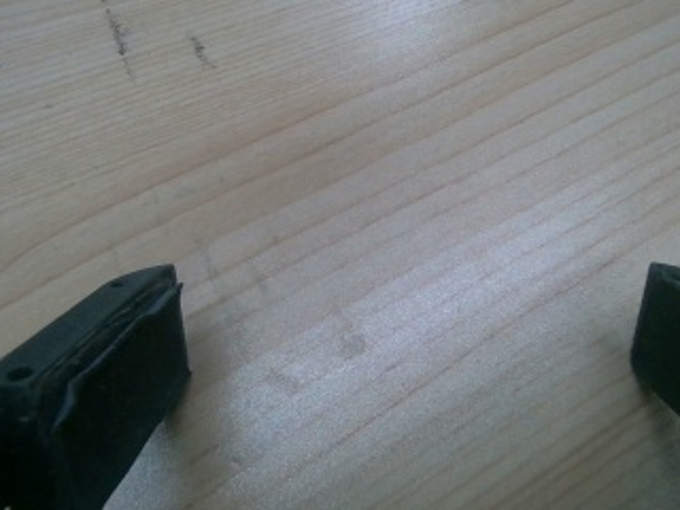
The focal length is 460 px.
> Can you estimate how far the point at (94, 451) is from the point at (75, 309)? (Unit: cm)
about 2.1 cm
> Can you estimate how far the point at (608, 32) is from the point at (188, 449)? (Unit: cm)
about 16.2 cm
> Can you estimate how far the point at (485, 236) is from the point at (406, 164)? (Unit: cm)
about 2.8 cm
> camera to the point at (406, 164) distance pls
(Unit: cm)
about 11.8 cm
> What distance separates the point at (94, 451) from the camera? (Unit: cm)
about 6.2 cm
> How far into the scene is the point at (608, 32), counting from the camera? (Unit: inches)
about 5.4 in
